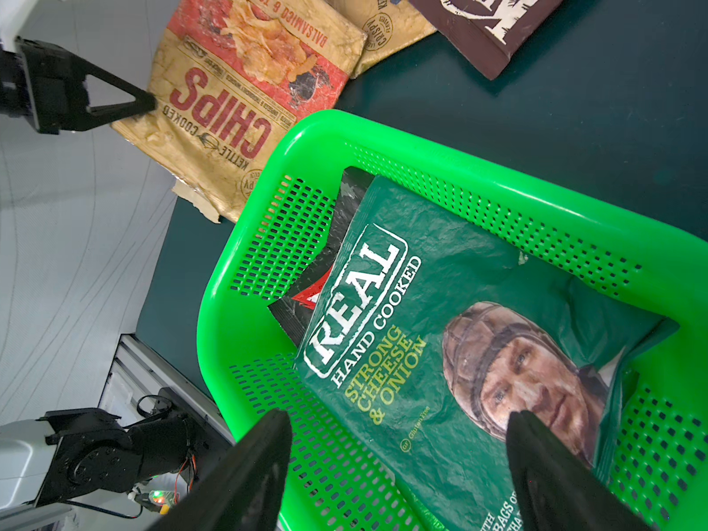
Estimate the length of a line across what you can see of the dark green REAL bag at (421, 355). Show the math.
Real size ≈ 23.5 cm
Edges: (317, 303), (612, 450)
Apparent size = √((612 − 317)² + (450 − 303)²) = 330 px
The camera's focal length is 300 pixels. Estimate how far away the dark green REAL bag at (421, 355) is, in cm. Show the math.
Depth = focal length × real size / apparent size = 300 × 23.5 / 330 = 21.4 cm
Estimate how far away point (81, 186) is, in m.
0.501
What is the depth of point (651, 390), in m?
0.176
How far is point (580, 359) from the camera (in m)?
0.178
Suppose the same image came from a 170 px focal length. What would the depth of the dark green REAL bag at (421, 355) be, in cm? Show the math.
Depth = focal length × real size / apparent size = 170 × 23.5 / 330 = 12.1 cm
